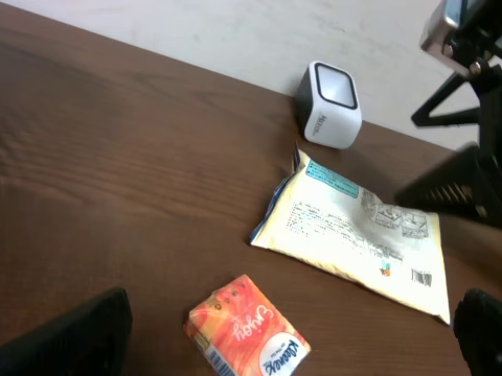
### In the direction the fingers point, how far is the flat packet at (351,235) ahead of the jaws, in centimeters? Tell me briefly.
Close to 22.7 centimeters.

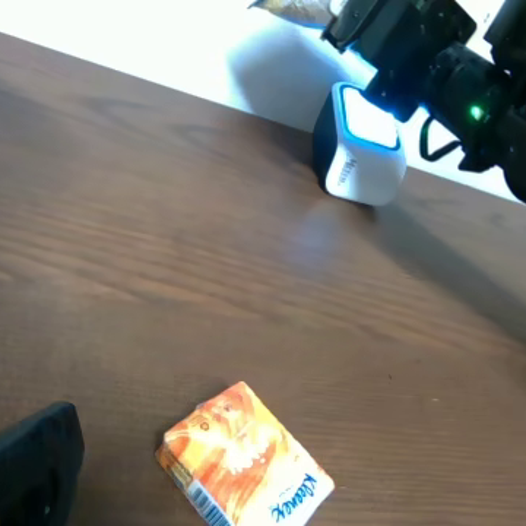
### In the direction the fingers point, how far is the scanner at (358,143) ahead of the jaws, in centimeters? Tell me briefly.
Close to 41.3 centimeters.

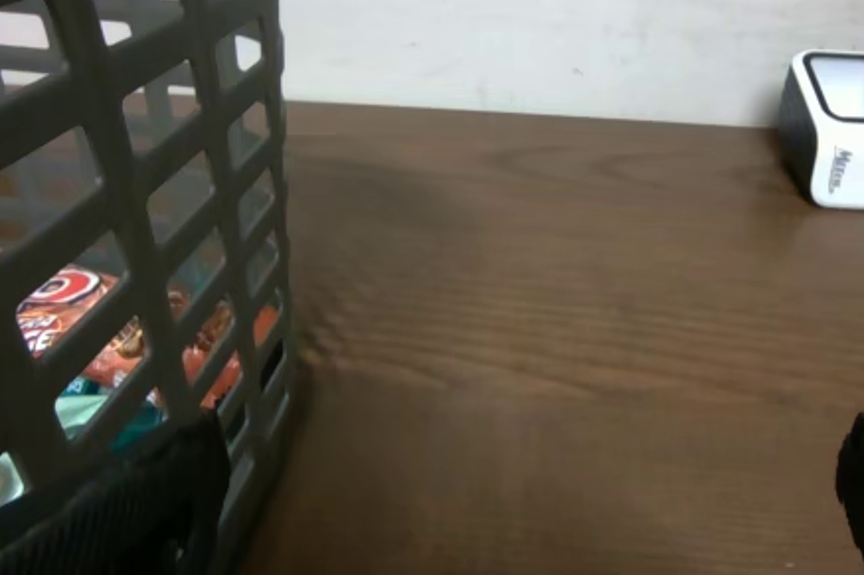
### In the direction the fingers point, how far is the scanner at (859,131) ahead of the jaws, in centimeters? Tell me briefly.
Close to 36.2 centimeters.

